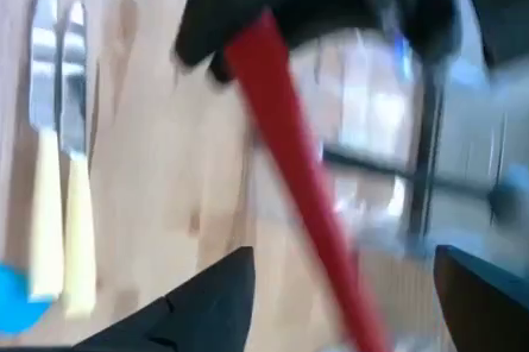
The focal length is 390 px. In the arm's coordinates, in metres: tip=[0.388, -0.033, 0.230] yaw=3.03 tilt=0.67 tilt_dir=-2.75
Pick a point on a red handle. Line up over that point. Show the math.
Red handle: at (308, 203)
Where the gripper would land: (159, 209)
Error right in the picture ≈ 0.004 m
Error up in the picture ≈ 0.016 m
Picture right, in the arm's axes = (cos(yaw), sin(yaw)) = (cos(3.03), sin(3.03)) = (-0.994, 0.111)
Picture up, in the arm's axes = (-sin(yaw), cos(yaw)) = (-0.111, -0.994)
Move = error right × picture right + error up × picture up = 0.004 × (-0.994, 0.111) + 0.016 × (-0.111, -0.994) = (-0.006, -0.015) m
New position = tip + move = (0.388, -0.033) + (-0.006, -0.015) = (0.382, -0.048) m
Distance to move = √((-0.006)² + (-0.015)²) = 0.016 m
Lined up to begin with (within 0.02 m)? 0.016 < 0.02, so yes
